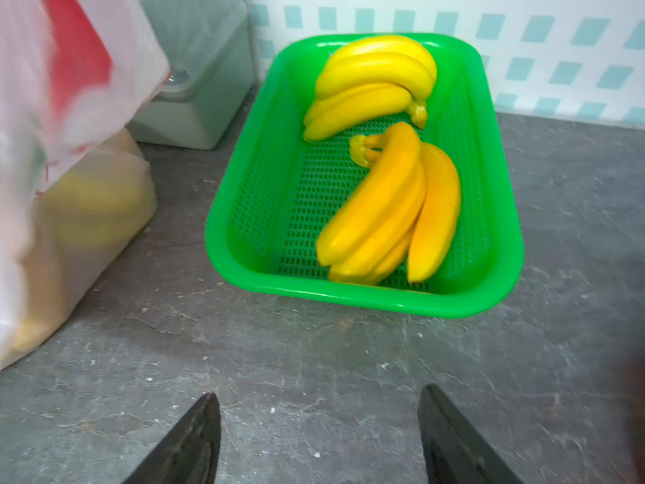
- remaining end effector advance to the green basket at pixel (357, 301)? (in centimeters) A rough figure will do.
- about 12 centimeters
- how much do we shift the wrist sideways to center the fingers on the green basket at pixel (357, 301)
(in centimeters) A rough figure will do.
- right by 3 centimeters
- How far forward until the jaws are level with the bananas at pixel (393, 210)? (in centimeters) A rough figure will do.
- about 20 centimeters
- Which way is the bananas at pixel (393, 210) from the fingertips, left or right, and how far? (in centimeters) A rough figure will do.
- right by 7 centimeters
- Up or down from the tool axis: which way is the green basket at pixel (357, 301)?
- down
